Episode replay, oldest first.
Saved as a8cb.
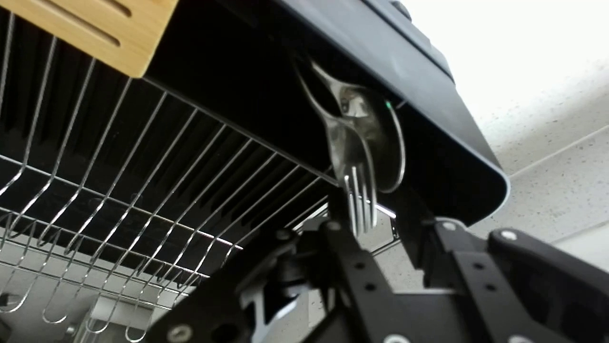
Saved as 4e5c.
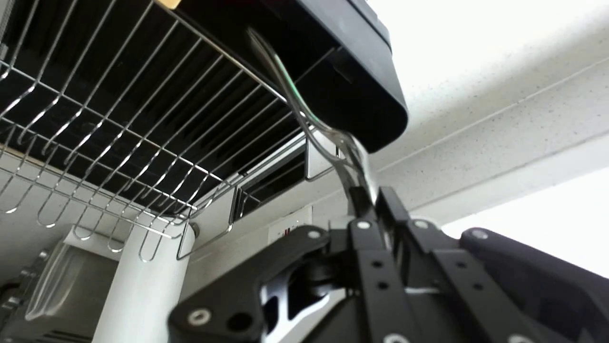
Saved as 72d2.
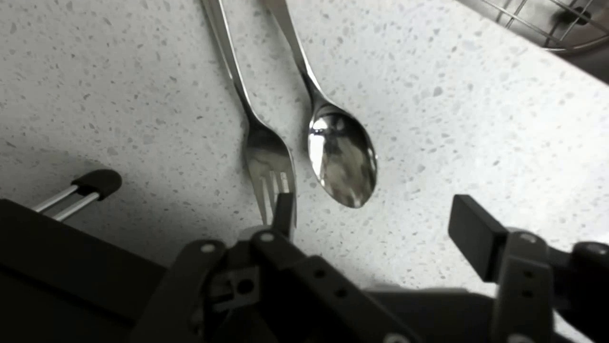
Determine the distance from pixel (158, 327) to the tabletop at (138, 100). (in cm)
That's roughly 14.6 centimeters.
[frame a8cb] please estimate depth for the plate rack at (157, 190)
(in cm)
The depth is 35.4 centimeters.
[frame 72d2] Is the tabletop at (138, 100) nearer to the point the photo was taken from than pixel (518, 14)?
Yes.
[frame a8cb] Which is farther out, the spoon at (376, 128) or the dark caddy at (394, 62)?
That would be the dark caddy.
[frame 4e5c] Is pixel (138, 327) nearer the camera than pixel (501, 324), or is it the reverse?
Looks like pixel (501, 324).
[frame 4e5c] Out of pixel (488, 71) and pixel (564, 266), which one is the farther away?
That's pixel (488, 71).
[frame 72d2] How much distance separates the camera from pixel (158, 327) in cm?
Roughly 8.0 centimeters.
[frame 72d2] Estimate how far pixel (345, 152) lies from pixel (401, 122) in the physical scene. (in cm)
That's roughly 3.2 centimeters.
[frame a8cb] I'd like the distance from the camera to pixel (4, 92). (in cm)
It's about 27.2 centimeters away.
